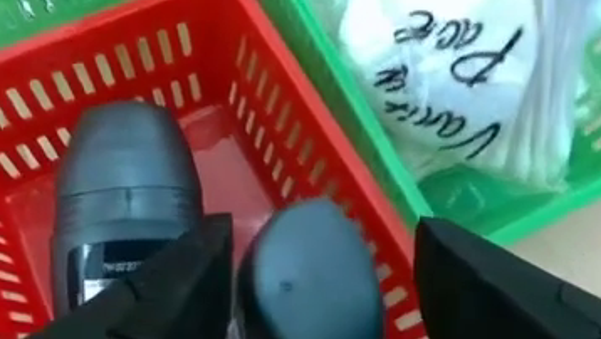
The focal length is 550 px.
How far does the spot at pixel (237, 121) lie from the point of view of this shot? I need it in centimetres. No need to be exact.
21 cm
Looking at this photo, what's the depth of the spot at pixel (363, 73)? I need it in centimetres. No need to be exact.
16 cm
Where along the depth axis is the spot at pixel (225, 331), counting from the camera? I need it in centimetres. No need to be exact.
10 cm
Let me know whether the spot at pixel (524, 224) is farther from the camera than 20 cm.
No
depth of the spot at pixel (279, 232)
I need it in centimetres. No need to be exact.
8 cm
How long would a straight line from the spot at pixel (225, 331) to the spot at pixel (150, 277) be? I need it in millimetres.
25 mm
